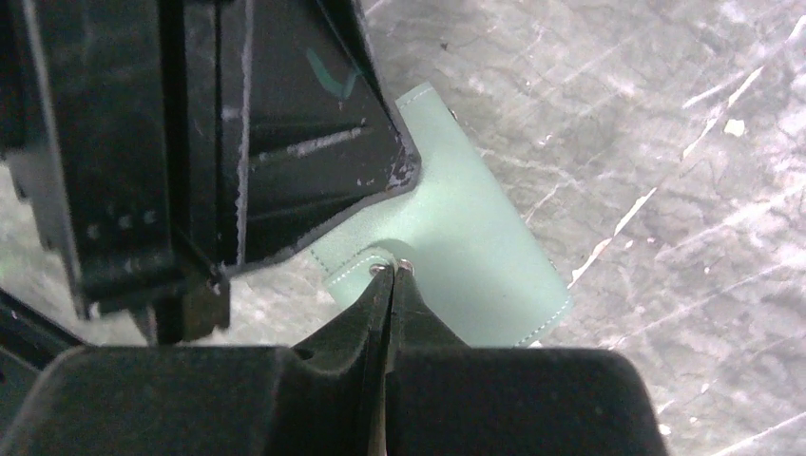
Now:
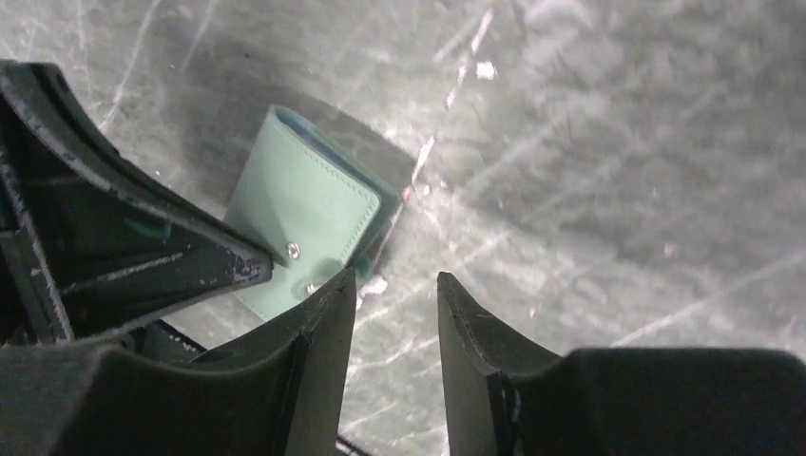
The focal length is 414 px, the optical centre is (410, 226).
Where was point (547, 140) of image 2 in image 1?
[776, 209]
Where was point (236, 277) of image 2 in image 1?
moved
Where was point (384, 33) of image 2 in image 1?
[636, 63]
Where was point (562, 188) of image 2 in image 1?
[775, 260]
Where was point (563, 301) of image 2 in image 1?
[740, 377]
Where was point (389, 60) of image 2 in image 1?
[632, 93]
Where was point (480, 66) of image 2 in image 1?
[731, 121]
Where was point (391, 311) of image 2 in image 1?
hidden
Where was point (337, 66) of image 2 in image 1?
[566, 85]
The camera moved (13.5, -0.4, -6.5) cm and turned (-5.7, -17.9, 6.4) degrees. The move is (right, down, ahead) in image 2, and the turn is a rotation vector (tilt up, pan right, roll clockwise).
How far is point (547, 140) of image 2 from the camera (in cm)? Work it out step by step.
Same point in image 1: (776, 209)
Lens distortion: small
With the camera's turn undone = (776, 209) rotated by (5.7, 17.9, -6.4) degrees = (1111, 78)
Shift in x = 1111 - 547 = 564 px
Pixels from centre = 1111 - 410 = 701 px
Depth = (focal length * move right - pixels from centre * move ahead) / shift = (414 * 13.5 - 701 * (-6.5)) / 564 = (5589 - (-4556.5)) / 564 = 10145.5 / 564 = 18.0 cm
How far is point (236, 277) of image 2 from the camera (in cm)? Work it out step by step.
Same point in image 1: it moved, so can't triangulate
Depth ~ 19.1 cm
